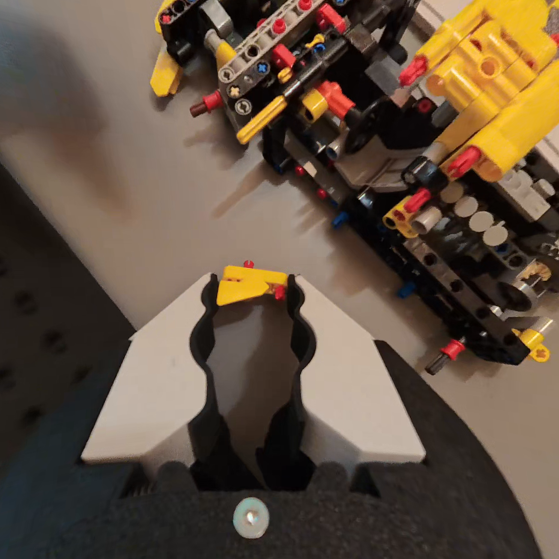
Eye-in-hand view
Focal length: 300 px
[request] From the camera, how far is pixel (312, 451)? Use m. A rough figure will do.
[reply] 0.07 metres
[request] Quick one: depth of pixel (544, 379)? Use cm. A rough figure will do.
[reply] 16 centimetres
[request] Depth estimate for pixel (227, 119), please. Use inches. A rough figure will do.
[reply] 7 inches
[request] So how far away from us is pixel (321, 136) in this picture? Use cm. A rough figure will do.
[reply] 16 centimetres
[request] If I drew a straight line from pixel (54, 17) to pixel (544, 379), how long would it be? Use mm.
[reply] 317 millimetres
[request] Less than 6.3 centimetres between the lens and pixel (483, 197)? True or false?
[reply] false
